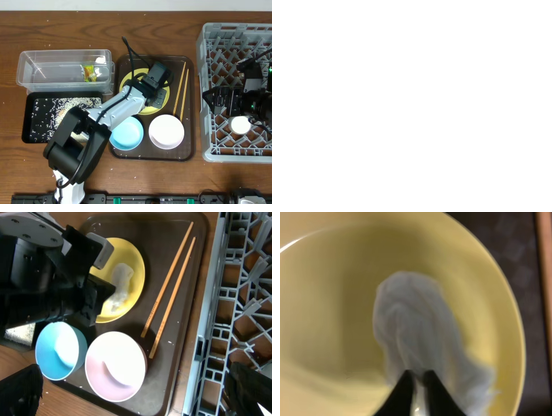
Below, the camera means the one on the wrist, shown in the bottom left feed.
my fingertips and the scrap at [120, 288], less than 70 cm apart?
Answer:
Yep.
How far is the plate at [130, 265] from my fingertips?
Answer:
12.8 in.
